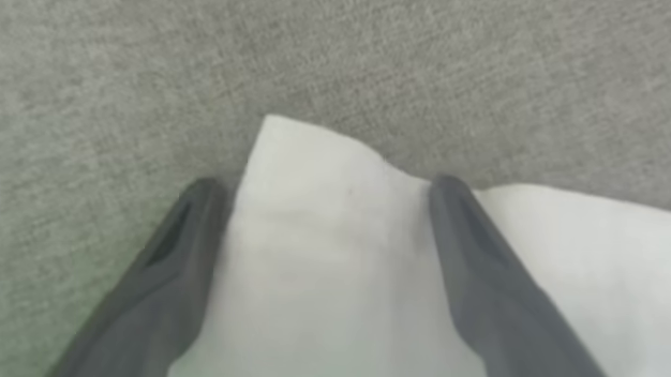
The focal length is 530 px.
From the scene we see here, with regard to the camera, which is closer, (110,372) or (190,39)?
(110,372)

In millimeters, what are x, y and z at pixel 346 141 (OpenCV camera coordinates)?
(2, -9, 97)

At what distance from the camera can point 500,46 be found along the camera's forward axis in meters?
0.097

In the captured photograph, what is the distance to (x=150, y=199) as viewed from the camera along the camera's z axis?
95mm

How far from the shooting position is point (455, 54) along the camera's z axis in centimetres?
9.7

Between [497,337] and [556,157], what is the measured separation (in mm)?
41

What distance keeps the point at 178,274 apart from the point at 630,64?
0.090 metres

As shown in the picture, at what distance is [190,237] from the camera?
0.281ft

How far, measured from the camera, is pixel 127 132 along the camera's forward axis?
0.095 metres

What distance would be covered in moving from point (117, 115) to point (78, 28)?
17 mm

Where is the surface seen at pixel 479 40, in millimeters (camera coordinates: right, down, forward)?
(27, -28, 97)

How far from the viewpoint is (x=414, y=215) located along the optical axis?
98mm

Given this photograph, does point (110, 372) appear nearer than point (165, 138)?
Yes

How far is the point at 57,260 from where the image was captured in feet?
0.312

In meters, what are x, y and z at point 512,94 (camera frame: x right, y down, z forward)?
(0.033, -0.018, 0.098)

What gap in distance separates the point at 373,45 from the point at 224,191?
3.8 cm

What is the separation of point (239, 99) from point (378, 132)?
1.03 inches

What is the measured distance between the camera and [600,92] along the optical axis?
9.8 centimetres

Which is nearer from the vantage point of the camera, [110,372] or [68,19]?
[110,372]

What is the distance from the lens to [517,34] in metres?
0.097
